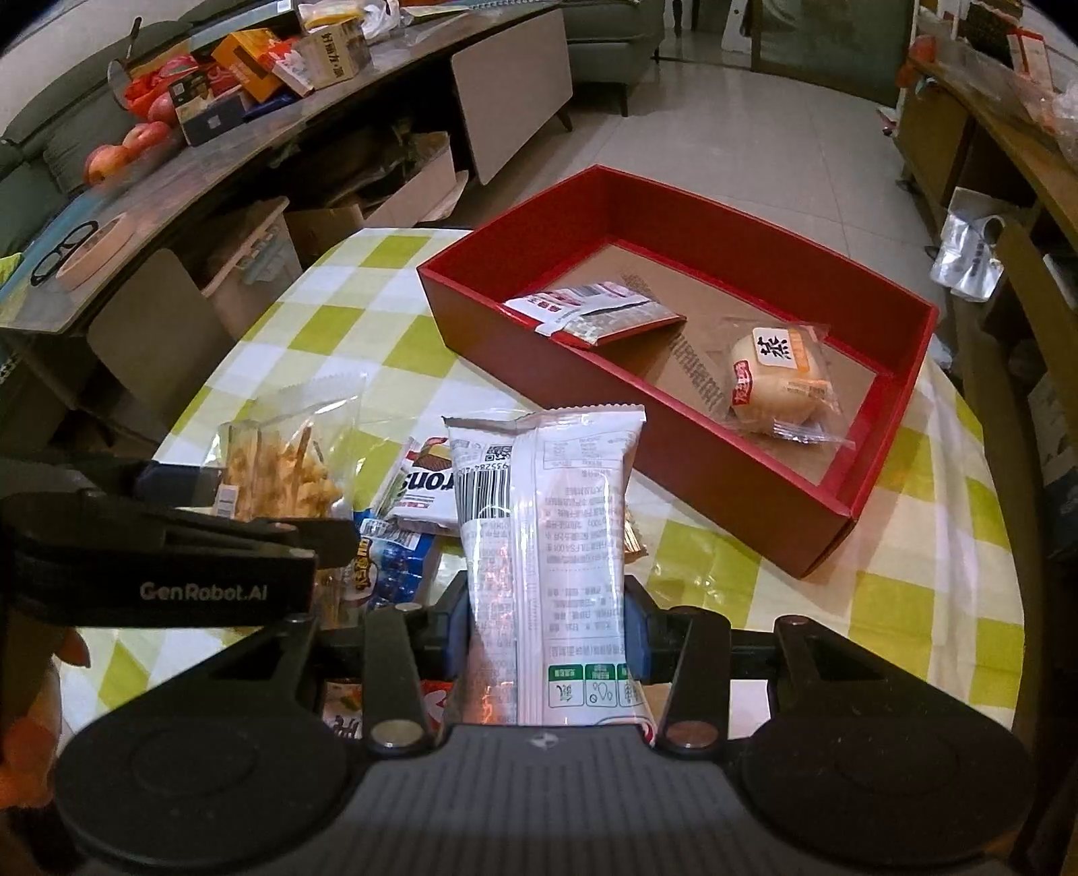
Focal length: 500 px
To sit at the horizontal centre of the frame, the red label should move left.
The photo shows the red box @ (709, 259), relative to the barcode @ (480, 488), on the right.
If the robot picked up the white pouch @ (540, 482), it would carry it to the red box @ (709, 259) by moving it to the right in the frame.
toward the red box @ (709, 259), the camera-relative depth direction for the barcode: farther
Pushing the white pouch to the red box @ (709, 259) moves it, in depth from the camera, farther
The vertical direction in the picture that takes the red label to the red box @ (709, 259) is up.
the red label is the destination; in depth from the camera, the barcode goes farther
